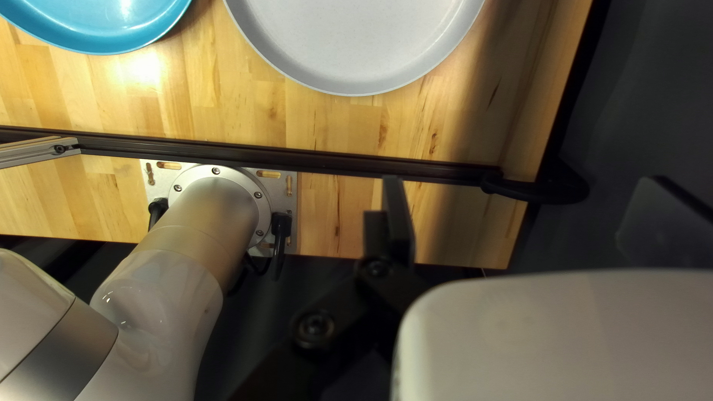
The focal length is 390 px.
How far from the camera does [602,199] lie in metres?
0.436

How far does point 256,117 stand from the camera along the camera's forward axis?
0.442 meters

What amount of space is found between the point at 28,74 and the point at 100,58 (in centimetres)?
8.6

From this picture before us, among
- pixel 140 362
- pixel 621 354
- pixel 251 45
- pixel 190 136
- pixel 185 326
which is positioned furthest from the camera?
pixel 190 136

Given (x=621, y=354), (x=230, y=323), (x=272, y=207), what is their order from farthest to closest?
(x=230, y=323)
(x=272, y=207)
(x=621, y=354)

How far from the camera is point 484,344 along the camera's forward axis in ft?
0.219

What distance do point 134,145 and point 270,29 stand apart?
0.676ft

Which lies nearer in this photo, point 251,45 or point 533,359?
point 533,359

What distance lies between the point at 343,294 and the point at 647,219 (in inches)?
4.30

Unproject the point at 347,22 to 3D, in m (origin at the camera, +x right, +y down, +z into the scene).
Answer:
(-0.006, -0.174, 0.390)

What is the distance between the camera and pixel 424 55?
40.1cm

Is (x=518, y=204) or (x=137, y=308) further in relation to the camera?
(x=518, y=204)

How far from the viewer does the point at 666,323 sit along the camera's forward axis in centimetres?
6.8

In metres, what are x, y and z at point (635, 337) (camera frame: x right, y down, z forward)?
(0.047, 0.023, 0.066)

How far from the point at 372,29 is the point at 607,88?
0.877 feet

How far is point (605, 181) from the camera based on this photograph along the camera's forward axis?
1.420ft

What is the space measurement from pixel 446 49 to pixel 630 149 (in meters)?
0.214

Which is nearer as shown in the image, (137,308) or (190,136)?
(137,308)

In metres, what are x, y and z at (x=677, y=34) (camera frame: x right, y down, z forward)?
(0.293, -0.148, 0.355)

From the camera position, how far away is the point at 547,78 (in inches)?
16.21

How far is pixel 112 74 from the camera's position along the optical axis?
0.423m

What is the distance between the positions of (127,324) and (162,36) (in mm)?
286

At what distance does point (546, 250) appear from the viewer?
527mm
